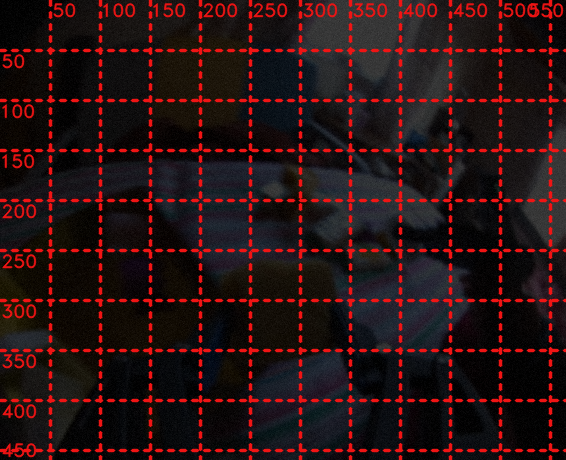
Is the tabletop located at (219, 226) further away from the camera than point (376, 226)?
No.
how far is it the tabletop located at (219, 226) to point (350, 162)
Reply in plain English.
Point (350, 162) lies at a distance from the tabletop located at (219, 226) of about 68.4 centimeters.
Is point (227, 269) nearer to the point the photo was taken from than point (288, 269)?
No.
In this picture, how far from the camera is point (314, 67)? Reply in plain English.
Seen from the camera, point (314, 67) lies at a depth of 79.7 centimeters.
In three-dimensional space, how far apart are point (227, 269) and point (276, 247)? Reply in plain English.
The straight-line distance between point (227, 269) and point (276, 247) is 8.5 centimeters.
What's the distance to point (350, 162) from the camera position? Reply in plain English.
The depth of point (350, 162) is 79.9 centimeters.
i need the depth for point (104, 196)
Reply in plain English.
The estimated depth of point (104, 196) from the camera is 28.6 centimeters.
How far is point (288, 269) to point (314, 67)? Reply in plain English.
Taking depth into account, point (288, 269) and point (314, 67) are 114.4 centimeters apart.
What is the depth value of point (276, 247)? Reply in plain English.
By my estimate, point (276, 247) is 32.1 centimeters from the camera.
